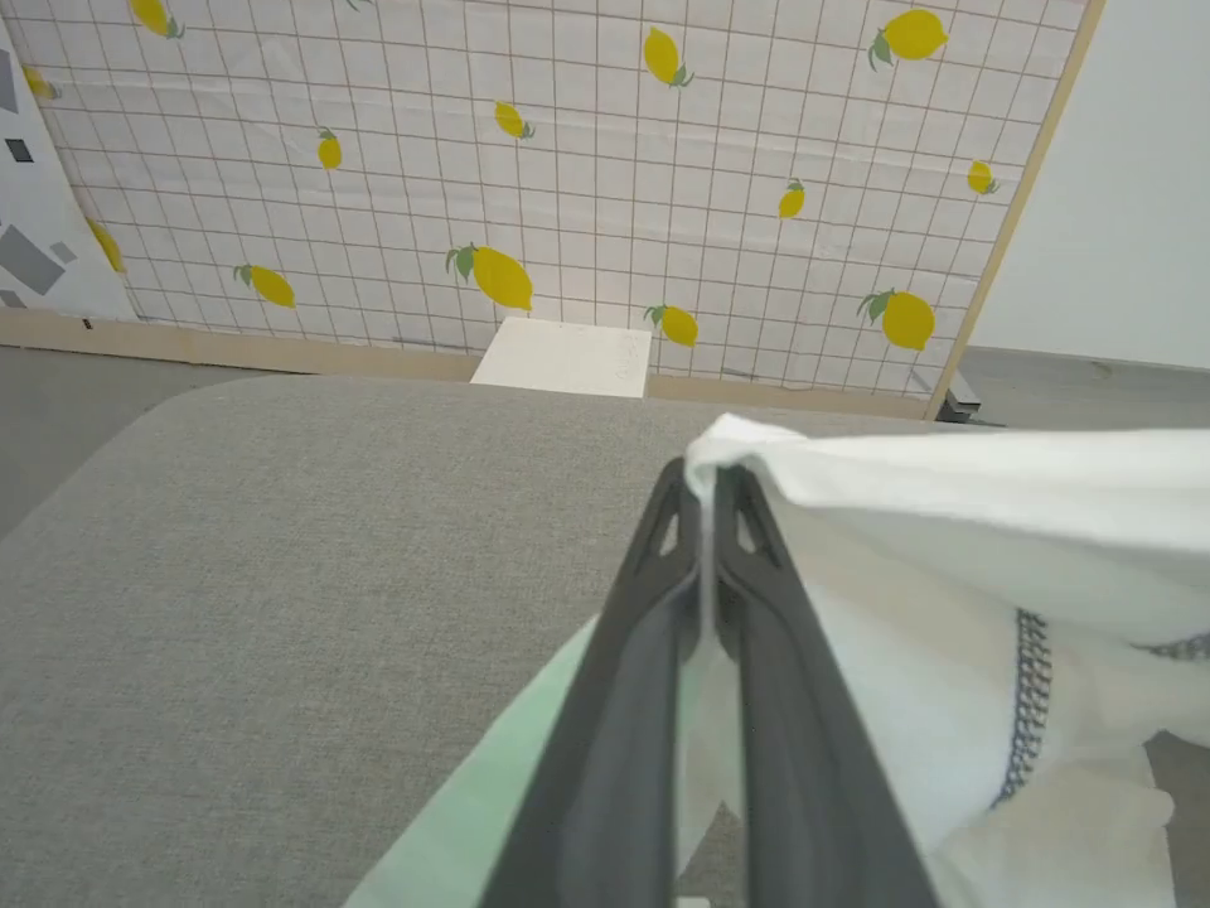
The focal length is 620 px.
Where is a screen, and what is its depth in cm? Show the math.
Position in the image: (511, 164)
Edge pixels: (81, 201), (1014, 201)
Apparent size = 1014 - 81 = 933 px
Real size ~ 125.7 cm
Distance = focal length * real size / apparent size = 620 * 125.7 / 933 = 83.5 cm
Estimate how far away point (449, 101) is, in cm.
73.4
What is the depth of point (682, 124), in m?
0.75
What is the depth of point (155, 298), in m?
0.90
